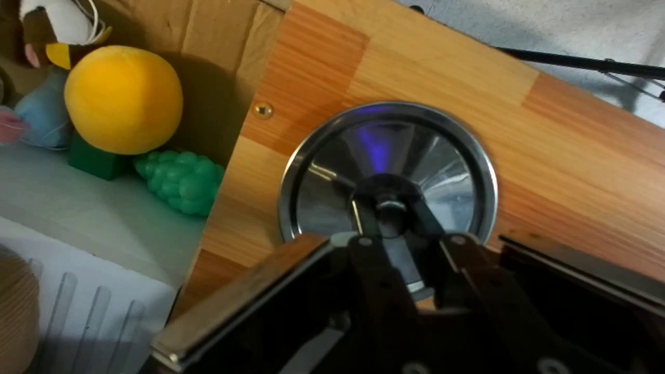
(1) Which of the lid located at <382, 151> and the yellow ball located at <123, 98> is the camera farther from? Reply in plain English.
Solution: In this photo, of the lid located at <382, 151> and the yellow ball located at <123, 98>, the more distant one is the yellow ball.
(2) Find the depth of the surface at <390, 221>. [cm] Reply in plain English.
Solution: The distance between the lens and the surface at <390, 221> is 15.6 cm.
(3) Does the surface at <363, 182> or the surface at <489, 293> sit farther from the camera? Reply in plain English.
Solution: Comparing the surface at <363, 182> with the surface at <489, 293>, the object at greater depth is the surface at <363, 182>.
(4) How far is the surface at <337, 153> from where the picture was taken? [cm] Reply in plain English.
Solution: The camera is separated from the surface at <337, 153> by 17.6 cm.
(5) Work out how far the surface at <600, 195> is from the camera's viewpoint. [cm] Reply in plain English.
Solution: The surface at <600, 195> is at a depth of 18.1 cm.
(6) Give me the range from the camera to the surface at <222, 195>. [cm] Reply in plain English.
Solution: The estimated depth of the surface at <222, 195> from the camera is 18.6 cm.
(7) I want to know how far the surface at <69, 244> is from the camera. [cm] Reply in plain English.
Solution: From the lens, the surface at <69, 244> is about 19.3 cm away.
